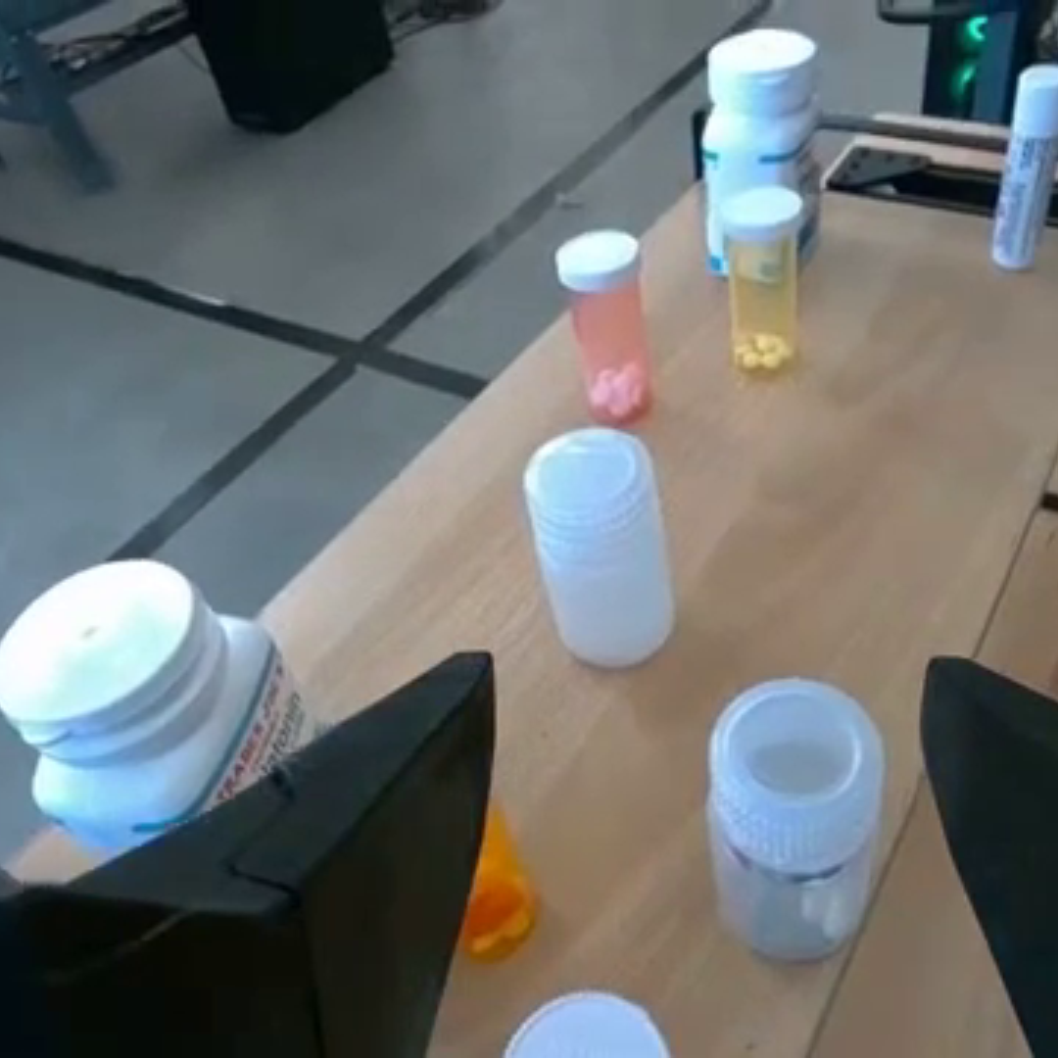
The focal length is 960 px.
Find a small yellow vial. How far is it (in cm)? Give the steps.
Location: (762, 216)
Endpoints: (762, 189), (762, 374)
Size in pixels = 374 - 189 = 185 px
Actual size ≈ 6.4 cm
Distance = focal length · actual size / size in pixels = 960 · 6.4 / 185 = 33.2 cm
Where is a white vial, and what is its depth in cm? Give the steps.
Location: (794, 753)
Endpoints: (709, 819), (877, 819)
Size in pixels = 877 - 709 = 168 px
Actual size ≈ 2.9 cm
Distance = focal length · actual size / size in pixels = 960 · 2.9 / 168 = 16.6 cm
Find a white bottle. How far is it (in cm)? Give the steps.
Location: (142, 686)
Endpoints: (37, 745), (262, 629)
Size in pixels = √((262 - 37)² + (745 - 629)²) = 253 px
Actual size ≈ 4.7 cm
Distance = focal length · actual size / size in pixels = 960 · 4.7 / 253 = 17.8 cm
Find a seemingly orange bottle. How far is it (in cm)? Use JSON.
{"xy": [501, 909], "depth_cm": 21.2}
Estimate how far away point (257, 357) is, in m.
2.229
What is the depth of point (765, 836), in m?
0.164
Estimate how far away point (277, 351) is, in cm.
224.0
